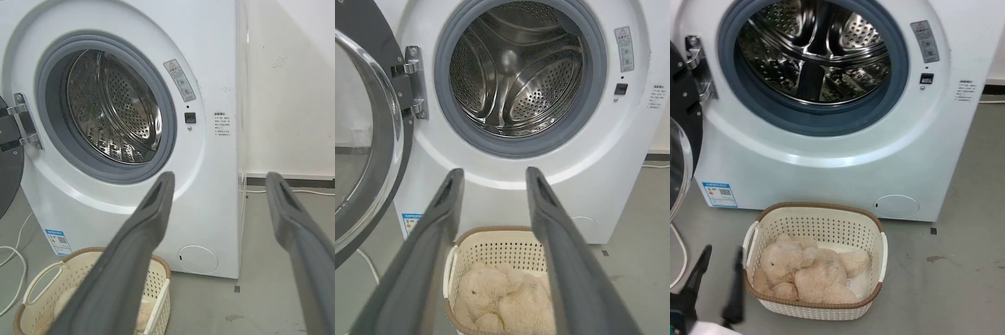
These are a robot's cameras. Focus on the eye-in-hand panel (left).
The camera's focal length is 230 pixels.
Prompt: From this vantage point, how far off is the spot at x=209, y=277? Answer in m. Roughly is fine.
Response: 0.68

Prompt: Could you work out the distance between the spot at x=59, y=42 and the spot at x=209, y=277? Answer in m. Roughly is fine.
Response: 0.70

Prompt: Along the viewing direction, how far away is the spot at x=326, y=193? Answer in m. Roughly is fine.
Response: 0.91

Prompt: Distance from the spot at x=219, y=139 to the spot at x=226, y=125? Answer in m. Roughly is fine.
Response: 0.03

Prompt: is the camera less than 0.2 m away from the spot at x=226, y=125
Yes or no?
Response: no

